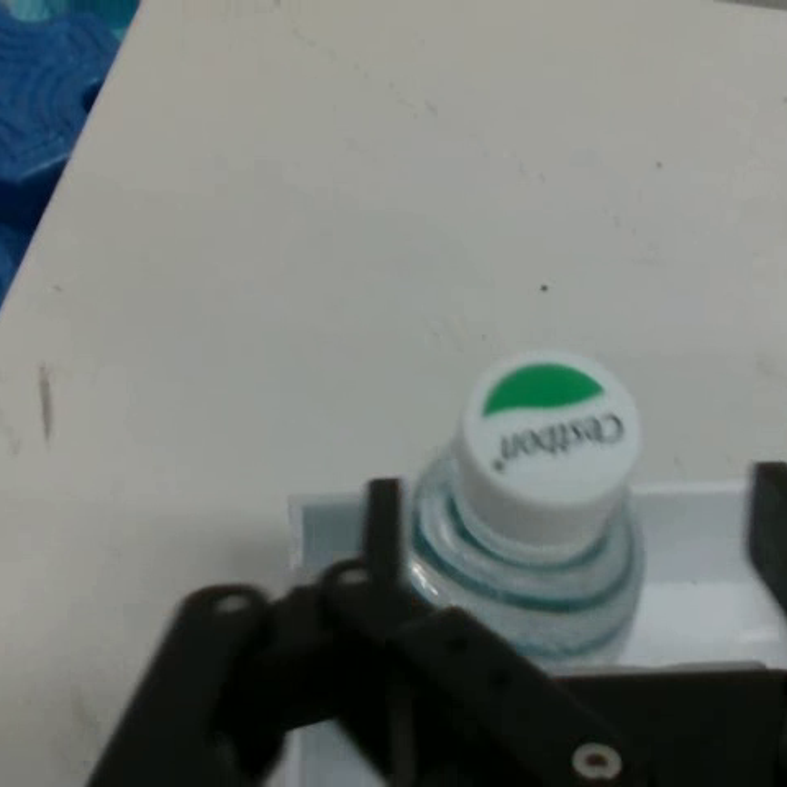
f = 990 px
Query: From this photo, how wide is the white cap seen at (548, 441)? [mm] Digits only.
Result: 29
Query: What's the camera's distance to the white cap seen at (548, 441)? [mm] Digits only.
Result: 162
